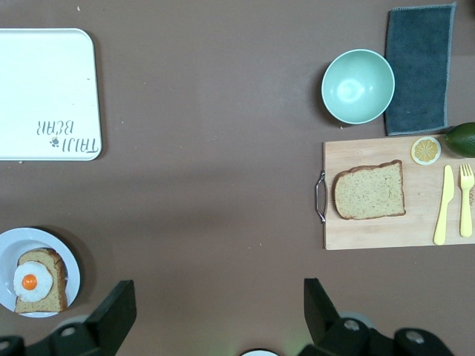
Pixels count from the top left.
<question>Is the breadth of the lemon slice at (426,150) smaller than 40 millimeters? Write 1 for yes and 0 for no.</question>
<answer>0</answer>
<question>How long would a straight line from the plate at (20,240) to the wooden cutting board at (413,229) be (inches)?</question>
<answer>~34.1 inches</answer>
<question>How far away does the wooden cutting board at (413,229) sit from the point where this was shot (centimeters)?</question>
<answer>61.1 centimeters from the camera.</answer>
